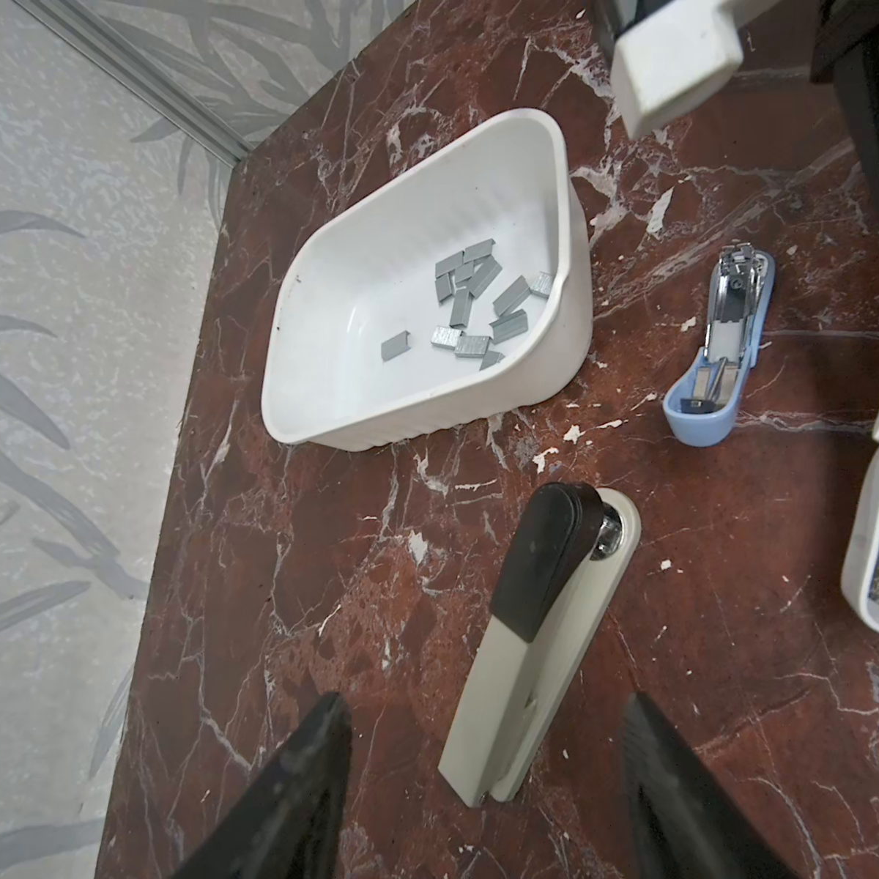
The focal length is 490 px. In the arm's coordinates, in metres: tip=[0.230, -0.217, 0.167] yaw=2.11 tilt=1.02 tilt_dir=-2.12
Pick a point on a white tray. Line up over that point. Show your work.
White tray: at (489, 187)
Going straight down, the gripper lands at: (699, 682)
Error right in the picture ~ -0.079 m
Error up in the picture ~ 0.281 m
Picture right, in the arm's axes = (cos(yaw), sin(yaw)) = (cos(2.11), sin(2.11)) = (-0.513, 0.858)
Picture up, in the arm's axes = (-sin(yaw), cos(yaw)) = (-0.858, -0.513)
Move = error right * picture right + error up * picture up = -0.079 * (-0.513, 0.858) + 0.281 * (-0.858, -0.513) = (-0.201, -0.212) m
New position = tip + move = (0.230, -0.217) + (-0.201, -0.212) = (0.029, -0.429) m
Length of the move = sqrt((-0.201)**2 + (-0.212)**2) = 0.292 m
Lined up before the move (within 0.02 m)? 0.292 >= 0.02, so no
